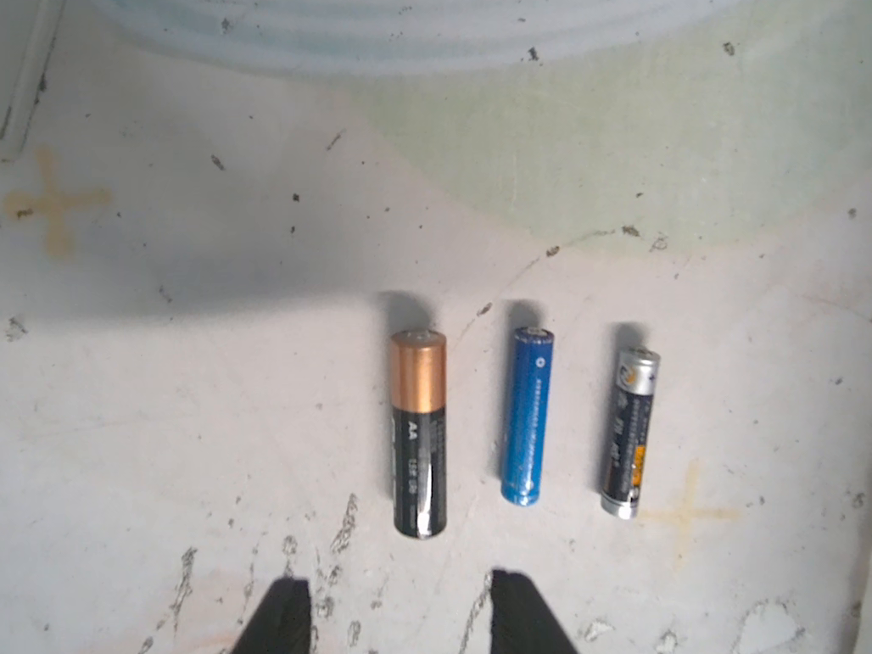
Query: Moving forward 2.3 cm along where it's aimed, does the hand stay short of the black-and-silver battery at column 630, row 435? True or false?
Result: true
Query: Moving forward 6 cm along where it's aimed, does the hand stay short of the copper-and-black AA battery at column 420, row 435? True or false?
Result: false
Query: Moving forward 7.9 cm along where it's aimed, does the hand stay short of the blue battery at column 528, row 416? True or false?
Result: false
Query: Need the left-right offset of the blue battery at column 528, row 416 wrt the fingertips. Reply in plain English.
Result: In the left-right direction, the blue battery at column 528, row 416 is displaced from the claw by 3.2 cm to the right.
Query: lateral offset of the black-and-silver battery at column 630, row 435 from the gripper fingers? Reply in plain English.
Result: The off-center distance of the black-and-silver battery at column 630, row 435 from the gripper centerline is 6.0 cm to the right.
